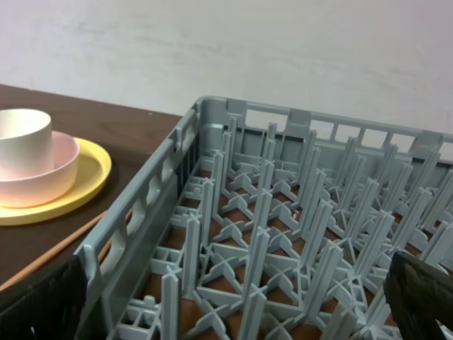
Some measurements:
[request] How far away from the viewer does the pale pink bowl at pixel (28,192) sit in inches?
[reply] 12.7
[request] From the tips of the fingers, how far is it to the white cup at pixel (16,144) in inches?
[reply] 11.9
[request] Sideways move to line up with the pale pink bowl at pixel (28,192), please. Use inches. Count right as positive.
[reply] -8.5
